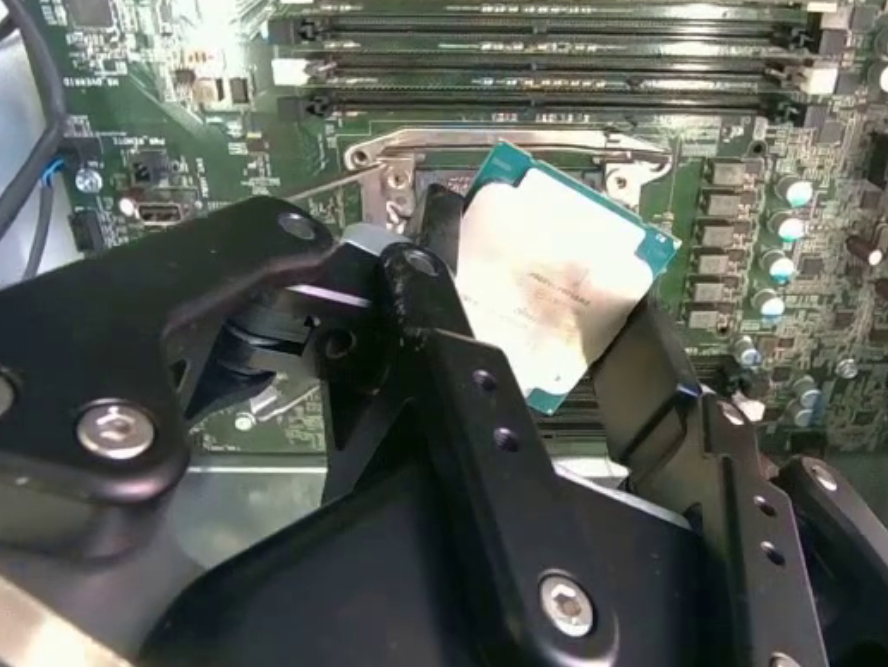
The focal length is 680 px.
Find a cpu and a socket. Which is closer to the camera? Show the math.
Cpu: at (550, 284), depth ≈ 14.5 cm
Socket: at (399, 174), depth ≈ 21.5 cm
Comparison: 14.5 < 21.5
Closer to the camera: cpu
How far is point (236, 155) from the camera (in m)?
0.216
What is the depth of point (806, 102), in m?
0.198
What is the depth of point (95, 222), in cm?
22.5
